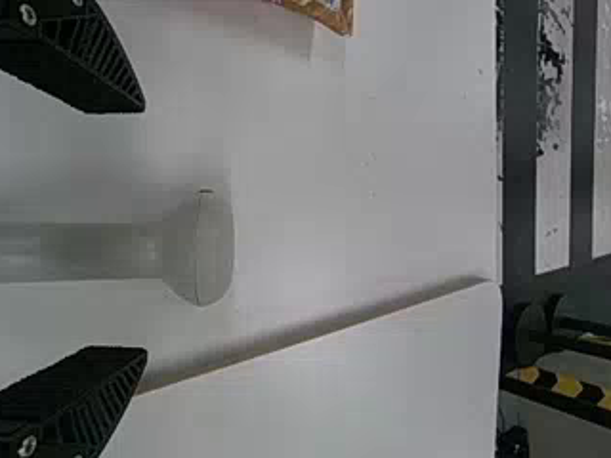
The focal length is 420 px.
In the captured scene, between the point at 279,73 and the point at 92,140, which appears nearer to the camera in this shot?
the point at 92,140

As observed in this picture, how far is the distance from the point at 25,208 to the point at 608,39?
10.933 feet

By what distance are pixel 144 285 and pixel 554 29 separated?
2610 mm

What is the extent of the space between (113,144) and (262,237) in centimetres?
12.4

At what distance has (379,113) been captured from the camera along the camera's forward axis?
0.39m

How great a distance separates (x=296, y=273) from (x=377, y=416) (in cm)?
16.3

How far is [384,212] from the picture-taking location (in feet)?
1.32

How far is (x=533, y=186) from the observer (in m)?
2.12

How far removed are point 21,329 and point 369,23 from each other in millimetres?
363

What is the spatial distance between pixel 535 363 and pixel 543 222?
2.394ft

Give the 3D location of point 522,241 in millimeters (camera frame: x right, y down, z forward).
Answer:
(1078, 62, 2075)

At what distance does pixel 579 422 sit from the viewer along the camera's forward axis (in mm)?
1918

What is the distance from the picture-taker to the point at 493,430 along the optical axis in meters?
0.53

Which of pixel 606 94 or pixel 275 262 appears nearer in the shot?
pixel 275 262

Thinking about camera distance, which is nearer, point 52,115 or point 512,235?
point 52,115

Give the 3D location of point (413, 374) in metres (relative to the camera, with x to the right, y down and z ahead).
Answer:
(0.107, 0.146, 0.414)

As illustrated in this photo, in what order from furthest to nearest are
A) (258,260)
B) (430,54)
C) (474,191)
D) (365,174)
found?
(474,191)
(430,54)
(365,174)
(258,260)

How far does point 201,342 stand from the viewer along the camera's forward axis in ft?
0.97

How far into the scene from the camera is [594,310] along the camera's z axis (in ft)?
8.76

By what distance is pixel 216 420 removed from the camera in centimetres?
28.8

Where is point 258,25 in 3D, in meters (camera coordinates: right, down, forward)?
(-0.036, -0.155, 0.313)

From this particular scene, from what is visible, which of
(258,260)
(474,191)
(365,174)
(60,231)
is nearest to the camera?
(60,231)

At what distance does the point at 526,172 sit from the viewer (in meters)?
2.07
